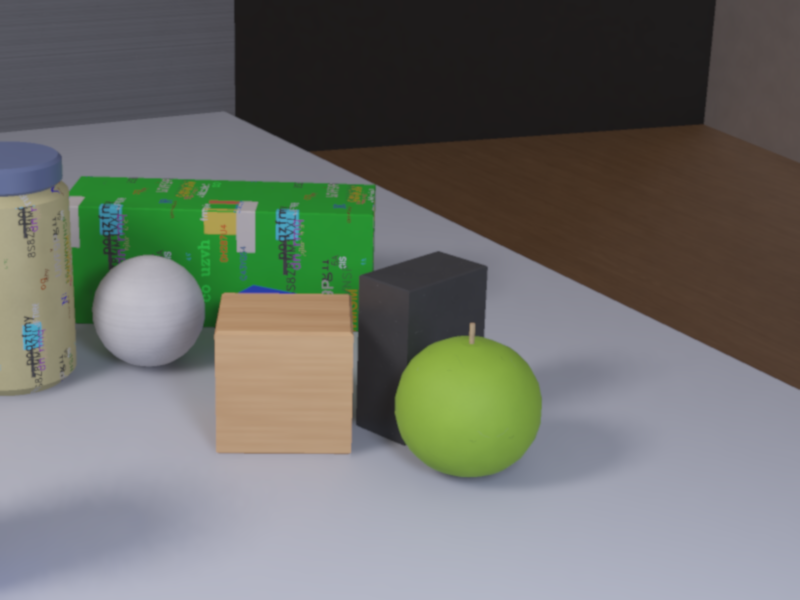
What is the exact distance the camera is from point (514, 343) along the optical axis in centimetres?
93.0

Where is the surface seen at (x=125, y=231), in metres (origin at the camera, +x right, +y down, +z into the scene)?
(-0.167, -0.042, 0.918)

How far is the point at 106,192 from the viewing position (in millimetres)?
944

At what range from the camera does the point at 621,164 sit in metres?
4.00

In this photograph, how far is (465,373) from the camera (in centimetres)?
72.1

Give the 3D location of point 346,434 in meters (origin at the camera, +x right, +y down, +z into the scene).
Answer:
(-0.027, 0.069, 0.769)

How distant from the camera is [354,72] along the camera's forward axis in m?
4.01

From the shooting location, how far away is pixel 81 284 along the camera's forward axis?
93.0 cm

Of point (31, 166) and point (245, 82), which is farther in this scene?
point (245, 82)

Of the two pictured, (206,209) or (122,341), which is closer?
(122,341)

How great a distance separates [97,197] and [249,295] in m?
0.18

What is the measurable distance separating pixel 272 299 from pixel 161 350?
0.308 feet

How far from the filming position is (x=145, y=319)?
84.1 cm

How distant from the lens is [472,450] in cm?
72.1

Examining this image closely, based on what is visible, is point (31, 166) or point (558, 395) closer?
point (31, 166)

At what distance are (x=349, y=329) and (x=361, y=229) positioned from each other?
17.2cm

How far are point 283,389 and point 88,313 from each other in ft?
0.74
